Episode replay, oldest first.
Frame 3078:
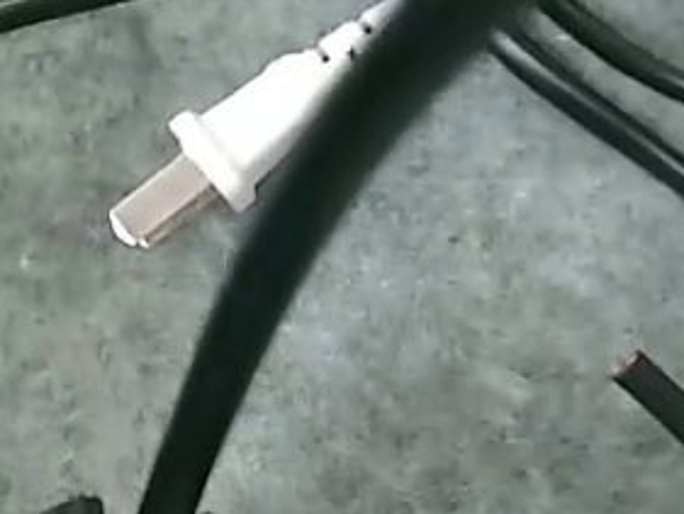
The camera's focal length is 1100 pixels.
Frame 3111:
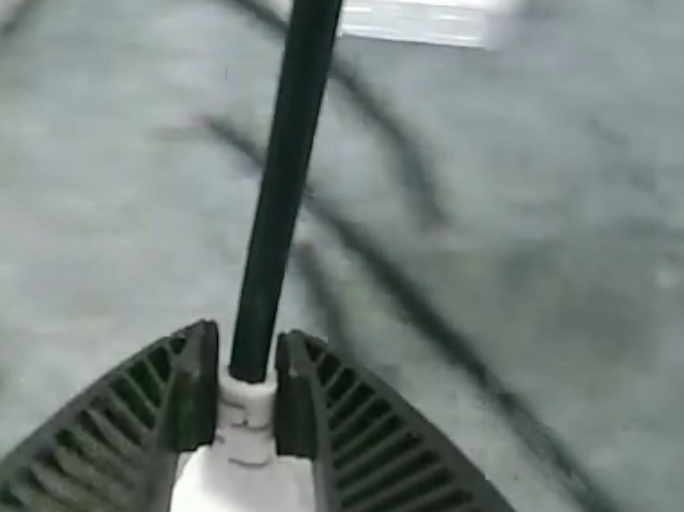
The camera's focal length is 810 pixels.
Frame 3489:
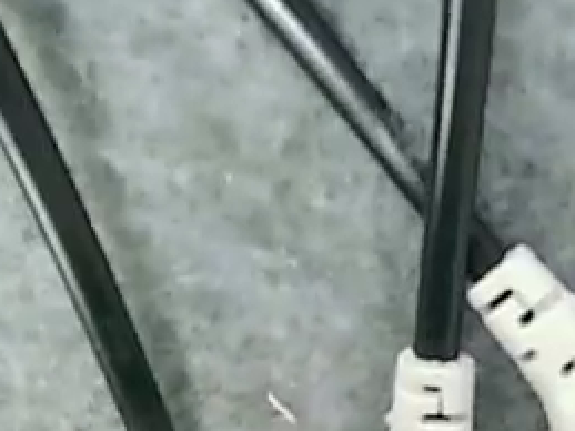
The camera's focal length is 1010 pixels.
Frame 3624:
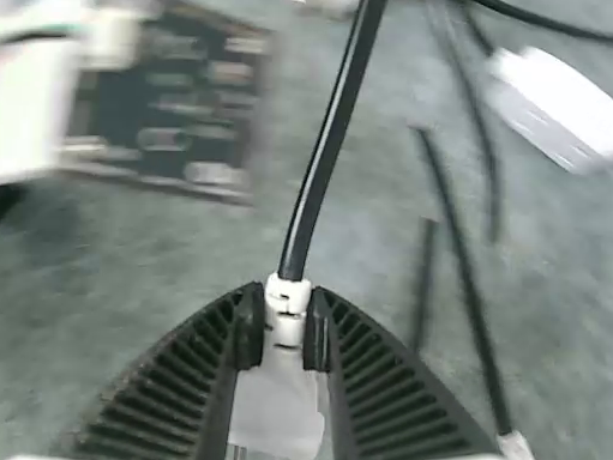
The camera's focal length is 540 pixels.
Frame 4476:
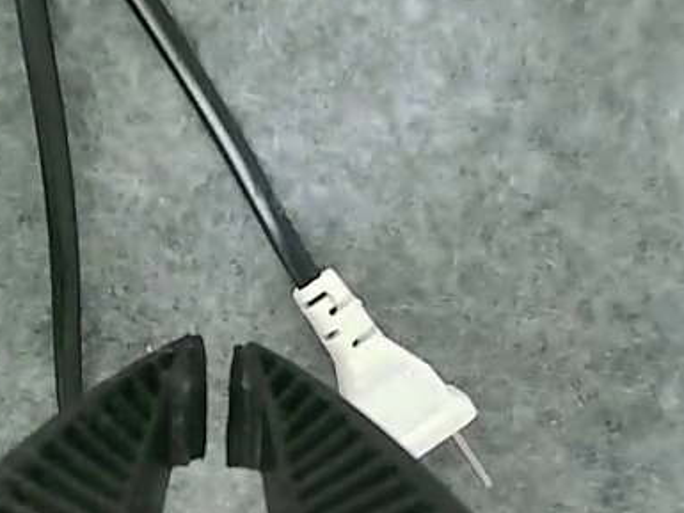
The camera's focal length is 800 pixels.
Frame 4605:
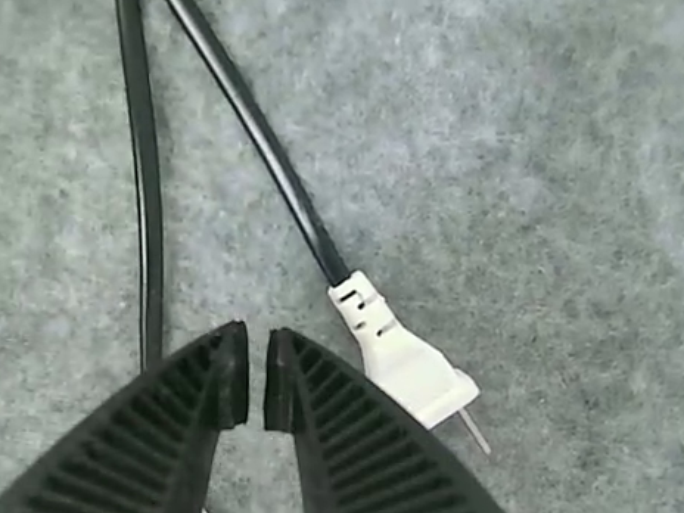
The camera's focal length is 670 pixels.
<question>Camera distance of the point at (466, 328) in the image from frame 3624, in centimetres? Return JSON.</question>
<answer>{"result_cm": 21.9}</answer>
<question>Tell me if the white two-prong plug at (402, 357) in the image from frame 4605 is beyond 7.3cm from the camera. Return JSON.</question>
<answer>{"result": true}</answer>
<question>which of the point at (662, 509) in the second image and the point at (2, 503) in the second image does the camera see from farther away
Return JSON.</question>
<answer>{"result": "point at (662, 509) in the second image"}</answer>
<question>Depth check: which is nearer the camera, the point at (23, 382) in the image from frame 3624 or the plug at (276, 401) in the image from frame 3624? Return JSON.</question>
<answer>{"result": "plug at (276, 401) in the image from frame 3624"}</answer>
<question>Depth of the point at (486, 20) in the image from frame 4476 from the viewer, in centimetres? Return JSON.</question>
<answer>{"result_cm": 16.2}</answer>
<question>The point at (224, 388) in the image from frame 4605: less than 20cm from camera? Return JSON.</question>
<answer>{"result": true}</answer>
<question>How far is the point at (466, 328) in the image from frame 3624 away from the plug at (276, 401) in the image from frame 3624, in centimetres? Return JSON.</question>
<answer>{"result_cm": 10.9}</answer>
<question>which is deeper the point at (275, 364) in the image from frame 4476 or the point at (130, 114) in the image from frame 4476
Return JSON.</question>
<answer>{"result": "point at (130, 114) in the image from frame 4476"}</answer>
